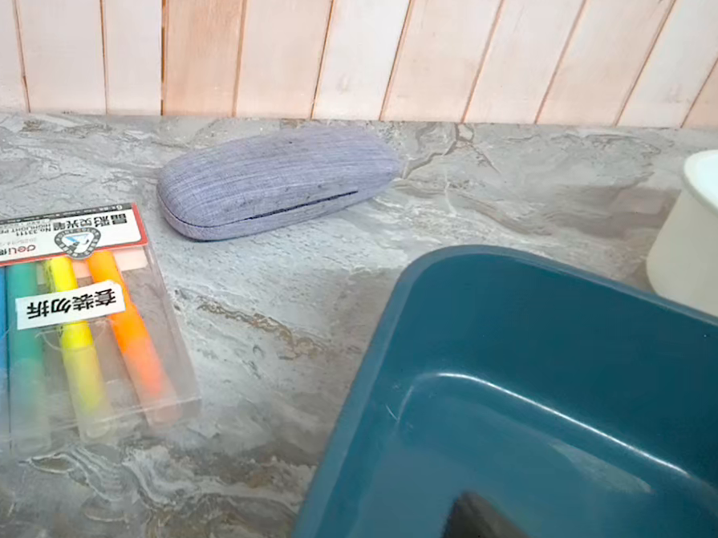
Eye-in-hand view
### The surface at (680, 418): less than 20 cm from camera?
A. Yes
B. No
B. No

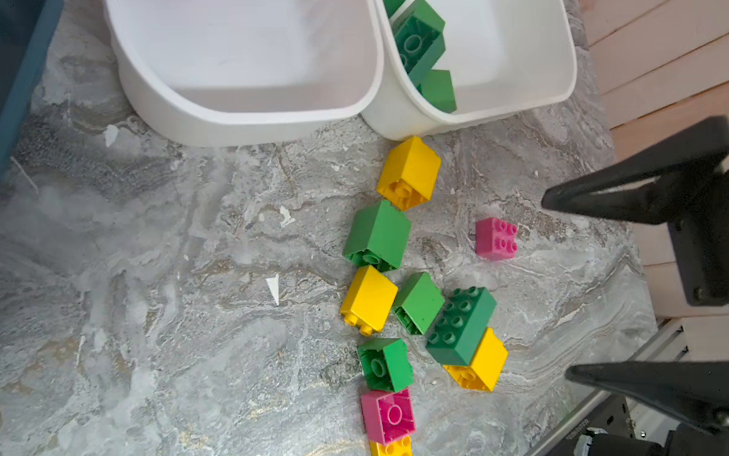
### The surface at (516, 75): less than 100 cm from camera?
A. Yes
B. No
A. Yes

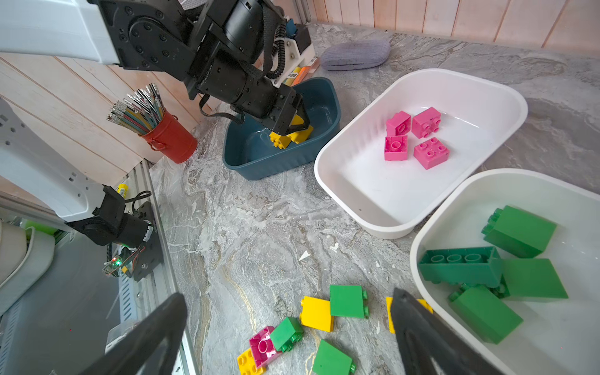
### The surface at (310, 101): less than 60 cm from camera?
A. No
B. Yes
B. Yes

